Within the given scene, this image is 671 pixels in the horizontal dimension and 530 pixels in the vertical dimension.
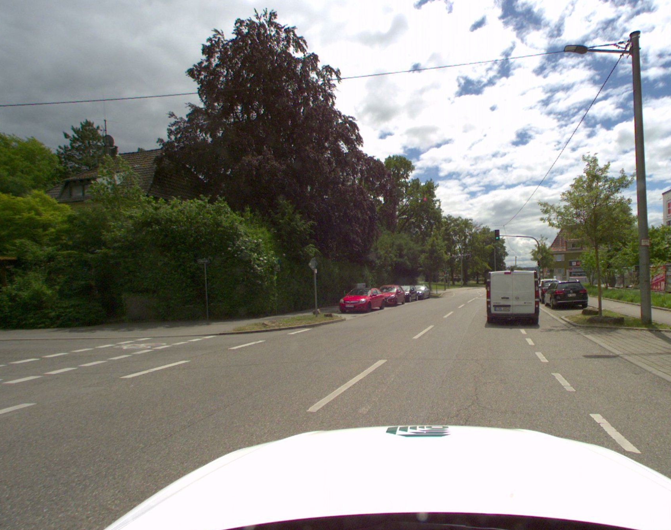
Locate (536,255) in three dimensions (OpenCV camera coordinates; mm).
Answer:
(19012, -913, 33204)

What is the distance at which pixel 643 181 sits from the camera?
32.5 feet

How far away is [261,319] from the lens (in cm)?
1938

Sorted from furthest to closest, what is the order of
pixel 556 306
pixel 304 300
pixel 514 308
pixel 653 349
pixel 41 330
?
pixel 304 300 > pixel 556 306 > pixel 41 330 > pixel 514 308 > pixel 653 349

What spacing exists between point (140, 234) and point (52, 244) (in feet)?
14.3

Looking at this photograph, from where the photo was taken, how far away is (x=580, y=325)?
1106cm

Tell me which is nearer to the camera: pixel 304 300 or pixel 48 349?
pixel 48 349

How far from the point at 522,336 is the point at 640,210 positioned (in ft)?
17.2

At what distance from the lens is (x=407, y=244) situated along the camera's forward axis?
139 ft

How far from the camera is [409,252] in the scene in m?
40.7

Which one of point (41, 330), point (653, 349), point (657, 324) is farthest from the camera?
point (41, 330)

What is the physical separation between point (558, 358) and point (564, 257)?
7398 centimetres

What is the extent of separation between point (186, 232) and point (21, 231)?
840 centimetres

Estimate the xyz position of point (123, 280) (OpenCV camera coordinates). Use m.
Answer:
(-9.19, 0.74, 19.49)

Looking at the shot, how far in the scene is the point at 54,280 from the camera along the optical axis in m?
19.1

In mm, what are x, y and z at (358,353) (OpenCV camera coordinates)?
(553, 1920, 8404)

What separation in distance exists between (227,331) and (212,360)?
5.95 m

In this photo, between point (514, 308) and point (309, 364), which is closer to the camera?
point (309, 364)

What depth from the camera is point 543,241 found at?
1394 inches

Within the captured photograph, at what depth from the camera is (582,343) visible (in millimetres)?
8172

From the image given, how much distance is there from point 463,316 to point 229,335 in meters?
9.22

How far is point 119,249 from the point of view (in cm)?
1944

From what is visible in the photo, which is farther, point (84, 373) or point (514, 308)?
point (514, 308)
